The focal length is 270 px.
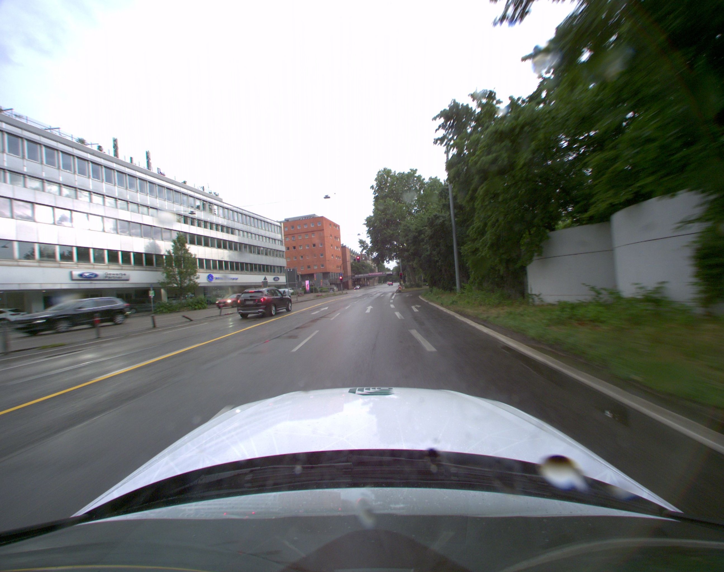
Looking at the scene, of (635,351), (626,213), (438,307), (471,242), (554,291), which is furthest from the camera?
(471,242)

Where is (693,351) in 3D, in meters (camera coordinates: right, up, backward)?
(4.82, -0.98, -4.00)

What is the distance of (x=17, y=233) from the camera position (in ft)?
74.4

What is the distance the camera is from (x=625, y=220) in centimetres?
754

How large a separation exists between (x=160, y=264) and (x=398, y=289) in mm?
35698

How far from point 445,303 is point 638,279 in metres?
10.1

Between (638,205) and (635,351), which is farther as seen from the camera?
(638,205)

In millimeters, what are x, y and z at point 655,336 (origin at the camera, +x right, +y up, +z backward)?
(5110, -910, -4806)

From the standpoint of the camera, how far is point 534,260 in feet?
38.6

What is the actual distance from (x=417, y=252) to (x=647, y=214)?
23.7m

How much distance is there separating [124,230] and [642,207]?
148ft

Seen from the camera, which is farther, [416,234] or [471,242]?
[416,234]

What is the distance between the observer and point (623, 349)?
15.1ft

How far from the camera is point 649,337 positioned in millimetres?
4782

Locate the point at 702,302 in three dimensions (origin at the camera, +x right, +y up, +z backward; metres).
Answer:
(7.29, -0.40, -5.89)

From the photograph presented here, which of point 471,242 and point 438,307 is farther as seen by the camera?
point 471,242

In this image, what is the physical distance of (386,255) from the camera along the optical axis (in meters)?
62.5

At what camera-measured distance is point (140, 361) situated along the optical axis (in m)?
6.01

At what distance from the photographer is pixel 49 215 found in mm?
25140

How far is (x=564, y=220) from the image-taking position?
10441mm

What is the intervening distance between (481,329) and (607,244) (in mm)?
5544

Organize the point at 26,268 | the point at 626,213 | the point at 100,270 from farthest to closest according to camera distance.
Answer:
the point at 100,270 → the point at 26,268 → the point at 626,213

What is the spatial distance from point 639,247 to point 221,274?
4770 cm
